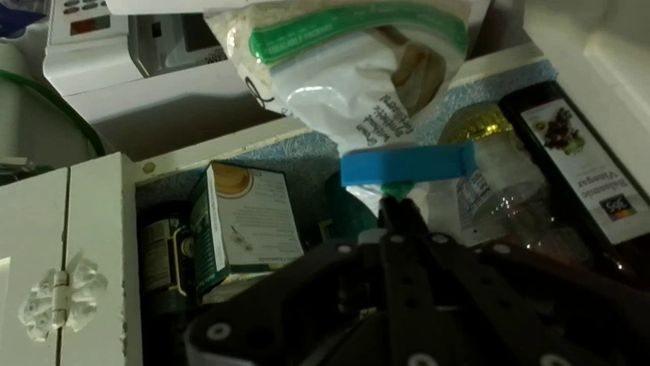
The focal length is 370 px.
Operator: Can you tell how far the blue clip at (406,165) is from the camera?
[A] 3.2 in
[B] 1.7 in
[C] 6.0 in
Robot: [C] 6.0 in
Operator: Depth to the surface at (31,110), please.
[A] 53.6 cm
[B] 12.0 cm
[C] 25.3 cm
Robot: [A] 53.6 cm
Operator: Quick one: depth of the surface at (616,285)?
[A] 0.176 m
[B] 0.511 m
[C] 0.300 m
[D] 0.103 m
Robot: [D] 0.103 m
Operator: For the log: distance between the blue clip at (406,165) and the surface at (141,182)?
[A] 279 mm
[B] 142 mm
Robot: [A] 279 mm
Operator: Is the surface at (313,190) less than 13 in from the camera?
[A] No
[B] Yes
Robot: [A] No
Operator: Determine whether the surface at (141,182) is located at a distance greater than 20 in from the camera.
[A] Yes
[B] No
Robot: [B] No
